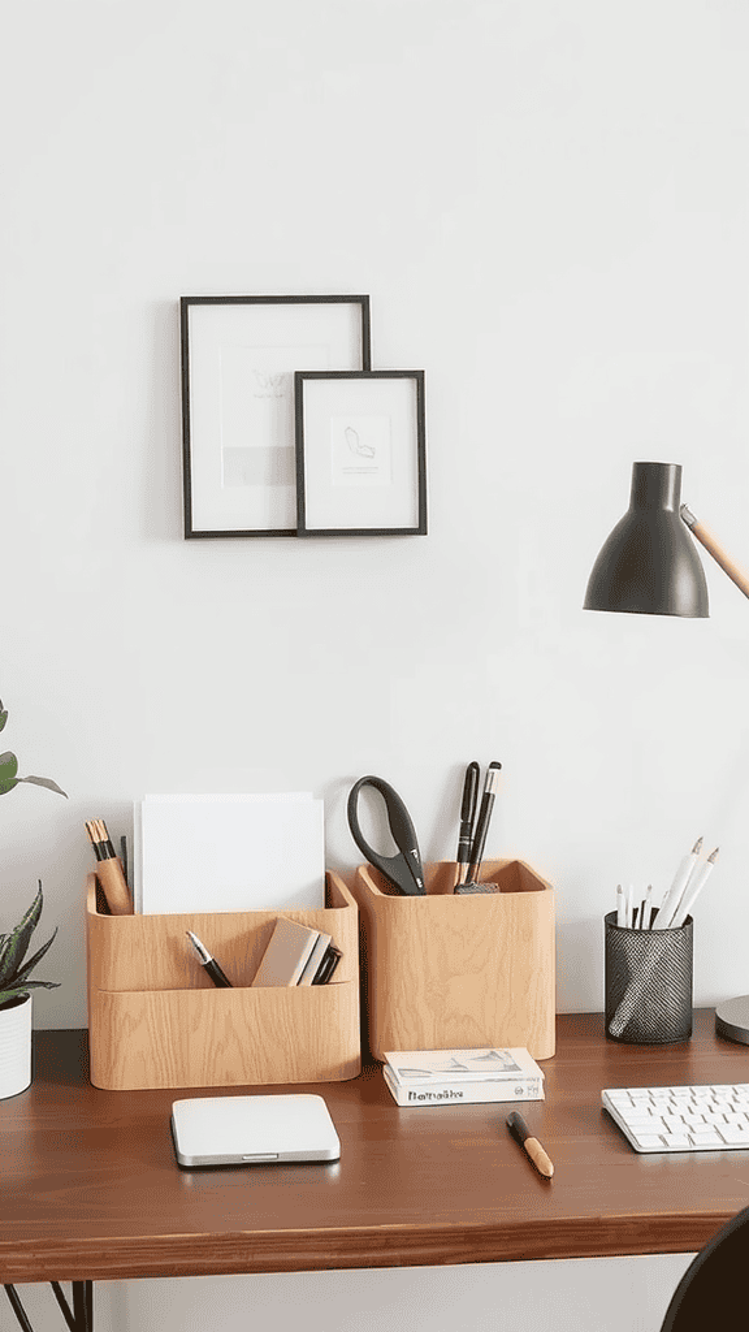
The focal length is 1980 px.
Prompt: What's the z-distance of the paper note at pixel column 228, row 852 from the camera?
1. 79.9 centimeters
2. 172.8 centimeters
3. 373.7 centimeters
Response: 2.

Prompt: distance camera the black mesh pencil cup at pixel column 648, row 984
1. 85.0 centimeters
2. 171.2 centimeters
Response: 2.

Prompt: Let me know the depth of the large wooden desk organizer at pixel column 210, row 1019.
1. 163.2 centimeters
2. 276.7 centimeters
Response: 1.

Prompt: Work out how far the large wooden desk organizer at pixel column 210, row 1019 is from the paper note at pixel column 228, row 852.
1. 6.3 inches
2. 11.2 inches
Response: 1.

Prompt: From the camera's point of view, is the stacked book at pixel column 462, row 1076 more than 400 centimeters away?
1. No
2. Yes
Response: 1.

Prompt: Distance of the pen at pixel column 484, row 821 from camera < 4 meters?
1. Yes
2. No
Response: 1.

